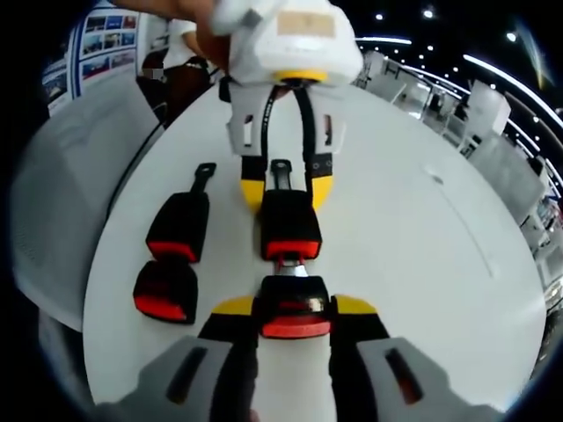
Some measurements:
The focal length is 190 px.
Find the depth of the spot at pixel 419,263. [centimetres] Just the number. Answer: 17.9
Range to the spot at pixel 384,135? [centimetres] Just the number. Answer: 43.9
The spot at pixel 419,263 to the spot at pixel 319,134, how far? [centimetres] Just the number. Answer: 18.4
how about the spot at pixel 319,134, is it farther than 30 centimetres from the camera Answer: Nope
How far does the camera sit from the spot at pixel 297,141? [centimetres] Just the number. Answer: 32.6
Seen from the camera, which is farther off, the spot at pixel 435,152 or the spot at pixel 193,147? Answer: spot at pixel 435,152
